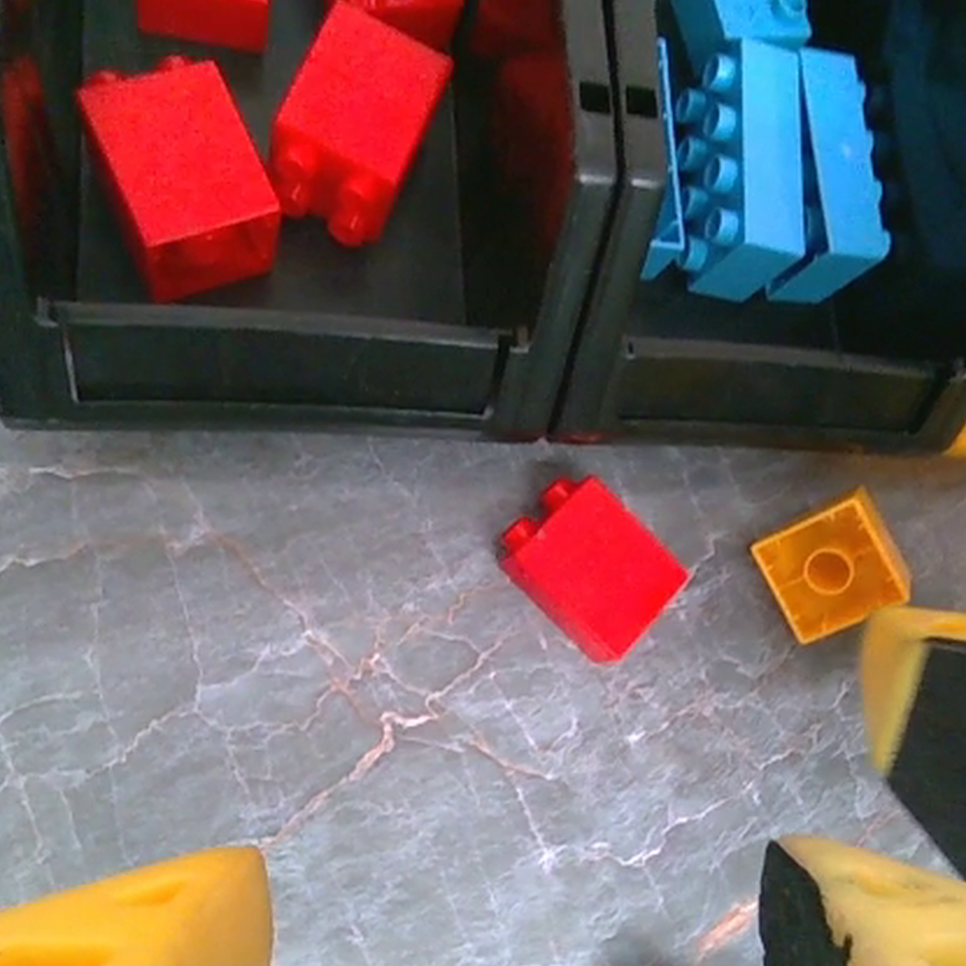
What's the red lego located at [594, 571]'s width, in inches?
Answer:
About 1.5 inches
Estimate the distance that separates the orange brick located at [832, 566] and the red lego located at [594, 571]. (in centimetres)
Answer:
About 7.0 centimetres
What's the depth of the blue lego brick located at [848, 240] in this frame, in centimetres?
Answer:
About 25.3 centimetres
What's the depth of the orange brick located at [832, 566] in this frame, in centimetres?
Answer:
About 25.3 centimetres
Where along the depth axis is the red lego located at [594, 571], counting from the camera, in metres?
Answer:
About 0.235 metres
